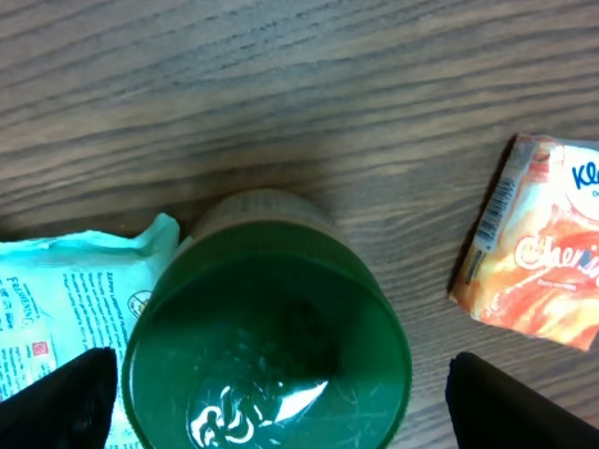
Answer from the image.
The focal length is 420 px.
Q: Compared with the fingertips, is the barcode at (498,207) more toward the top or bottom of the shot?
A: top
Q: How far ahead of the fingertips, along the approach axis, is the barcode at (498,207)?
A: 3.1 inches
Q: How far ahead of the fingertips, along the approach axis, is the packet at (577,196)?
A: 2.6 inches
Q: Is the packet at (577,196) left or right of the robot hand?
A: right
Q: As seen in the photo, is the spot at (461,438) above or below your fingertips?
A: below
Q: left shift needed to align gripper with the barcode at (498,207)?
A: no
